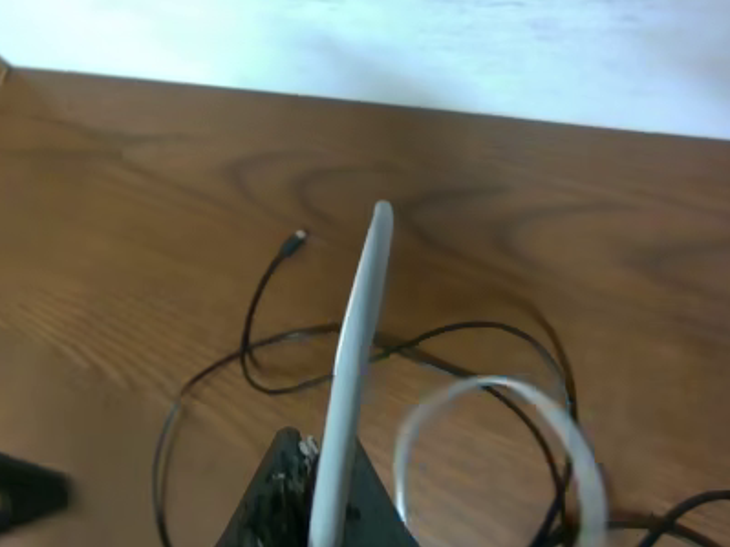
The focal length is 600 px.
the spot at <699, 185> z distance from camera: 0.463 m.
range to the spot at <86, 430>: 0.581 m.
point-to-point distance the spot at <504, 224>–the spot at <394, 251>: 0.095 m.
